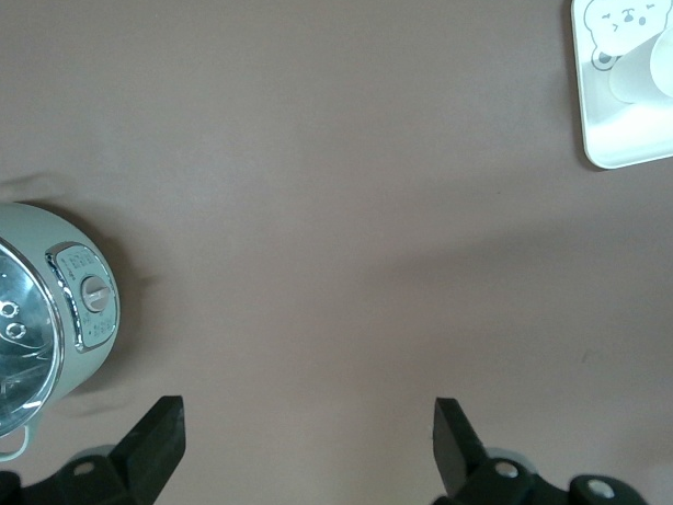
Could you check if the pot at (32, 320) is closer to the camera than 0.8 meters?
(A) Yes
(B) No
A
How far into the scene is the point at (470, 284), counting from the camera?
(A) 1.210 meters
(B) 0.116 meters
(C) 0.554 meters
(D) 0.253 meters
C
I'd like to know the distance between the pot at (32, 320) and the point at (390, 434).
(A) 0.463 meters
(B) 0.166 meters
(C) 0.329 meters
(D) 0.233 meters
A
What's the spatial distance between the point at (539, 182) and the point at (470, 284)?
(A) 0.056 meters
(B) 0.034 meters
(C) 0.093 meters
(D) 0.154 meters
D
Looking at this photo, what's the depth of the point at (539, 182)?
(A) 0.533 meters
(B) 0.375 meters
A
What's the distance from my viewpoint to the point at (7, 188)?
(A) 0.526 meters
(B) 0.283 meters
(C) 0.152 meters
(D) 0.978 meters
A
